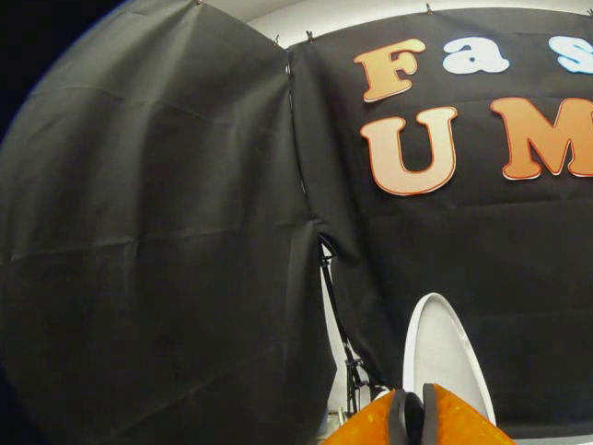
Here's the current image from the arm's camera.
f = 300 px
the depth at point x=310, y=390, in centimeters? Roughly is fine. about 110 cm
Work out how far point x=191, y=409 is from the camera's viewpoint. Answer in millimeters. about 691 mm
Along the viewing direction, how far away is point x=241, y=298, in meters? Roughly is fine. about 0.95 m
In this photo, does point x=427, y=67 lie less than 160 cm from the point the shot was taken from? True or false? true
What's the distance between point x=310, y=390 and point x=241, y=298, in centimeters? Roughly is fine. about 57 cm
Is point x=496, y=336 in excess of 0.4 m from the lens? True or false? true
